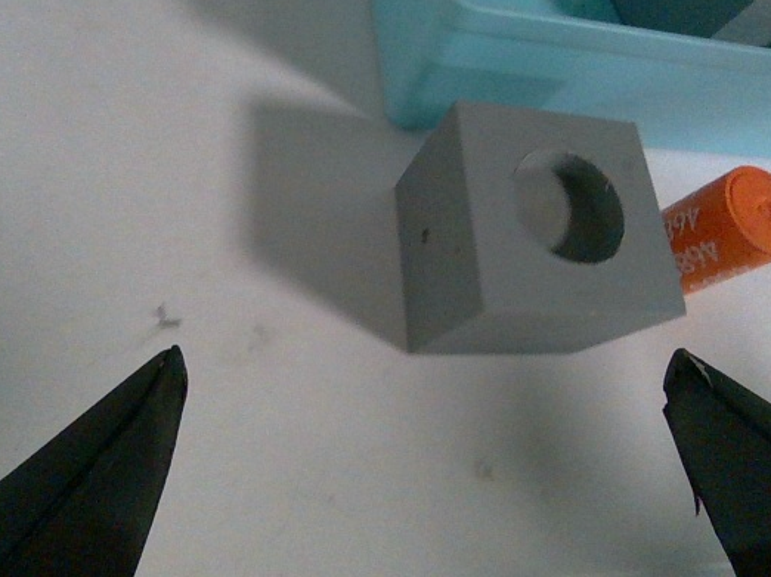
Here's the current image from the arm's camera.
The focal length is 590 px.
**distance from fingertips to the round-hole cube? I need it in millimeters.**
143 millimetres, roughly.

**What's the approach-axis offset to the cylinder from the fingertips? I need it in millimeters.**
Estimated 152 millimetres.

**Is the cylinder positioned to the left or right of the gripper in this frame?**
Right, no doubt.

